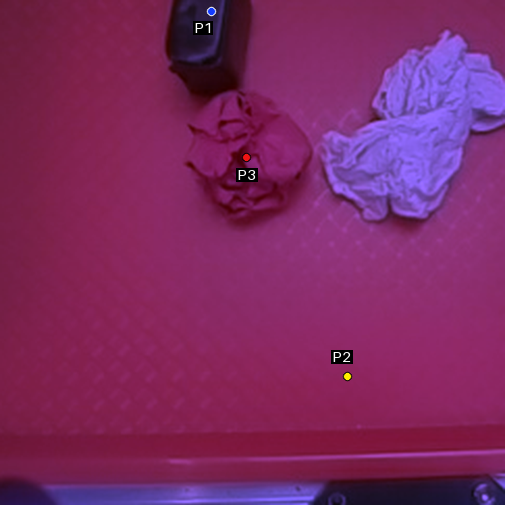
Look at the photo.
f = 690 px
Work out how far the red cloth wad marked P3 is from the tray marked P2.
approx. 10.2 cm
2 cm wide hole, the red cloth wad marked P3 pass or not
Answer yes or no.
no
